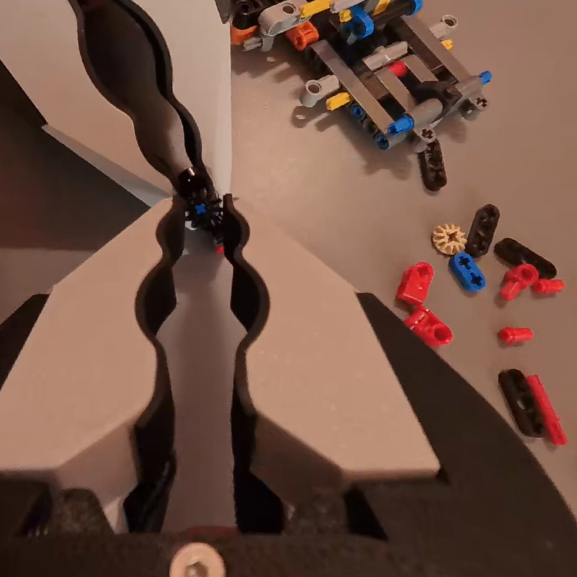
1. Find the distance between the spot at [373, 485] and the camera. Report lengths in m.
0.068 meters
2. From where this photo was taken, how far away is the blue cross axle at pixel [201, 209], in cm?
15.8 centimeters
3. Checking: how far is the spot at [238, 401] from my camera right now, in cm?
7.7 centimeters
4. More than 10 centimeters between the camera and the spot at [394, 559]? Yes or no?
no
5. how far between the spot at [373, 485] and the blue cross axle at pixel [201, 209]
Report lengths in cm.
11.3 centimeters
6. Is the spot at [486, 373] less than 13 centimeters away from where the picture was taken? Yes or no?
no
